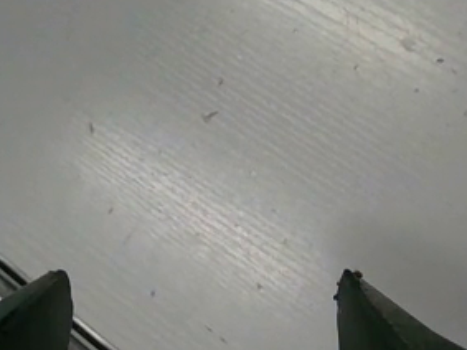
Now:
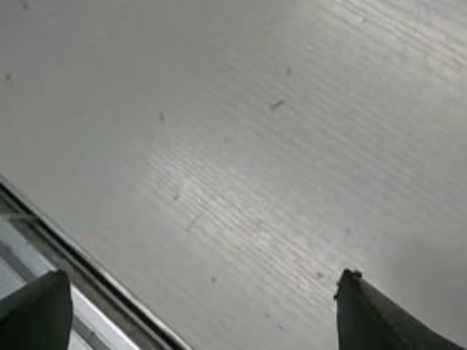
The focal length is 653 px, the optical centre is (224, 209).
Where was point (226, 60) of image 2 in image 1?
[156, 69]
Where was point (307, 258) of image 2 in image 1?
[247, 270]
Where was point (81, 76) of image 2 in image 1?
[3, 85]
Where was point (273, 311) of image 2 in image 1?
[214, 323]
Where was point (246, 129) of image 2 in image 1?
[179, 140]
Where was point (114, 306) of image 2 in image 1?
hidden
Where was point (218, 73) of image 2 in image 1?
[148, 83]
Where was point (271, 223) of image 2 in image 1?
[208, 236]
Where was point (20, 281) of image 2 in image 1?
out of view
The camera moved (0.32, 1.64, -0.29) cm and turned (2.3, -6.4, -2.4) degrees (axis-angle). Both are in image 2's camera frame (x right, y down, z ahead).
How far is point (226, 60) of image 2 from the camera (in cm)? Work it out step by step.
Match in image 1: (156, 69)
Lens distortion: small
Without the rotation = (156, 69) rotated by (-2.3, 6.4, 2.4) degrees = (235, 96)
Disparity in y = 96 - 60 = 36 px
Pixels from centre = 96 - 209 = -113 px
Depth = (focal length * move down - pixels from centre * move ahead) / disparity = (653 * 1.64 - (-113) * (-0.29)) / 36 = (1070.92 - 32.77) / 36 = 1038.15 / 36 = 28.8 cm
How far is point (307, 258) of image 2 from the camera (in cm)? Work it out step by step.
Match in image 1: (247, 270)
Lens distortion: small
Without the rotation = (247, 270) rotated by (-2.3, 6.4, 2.4) degrees = (318, 300)
Disparity in y = 300 - 258 = 42 px
Pixels from centre = 300 - 209 = 91 px
Depth = (focal length * move down - pixels from centre * move ahead) / disparity = (653 * 1.64 - 91 * (-0.29)) / 42 = (1070.92 - (-26.39)) / 42 = 1097.31 / 42 = 26.1 cm
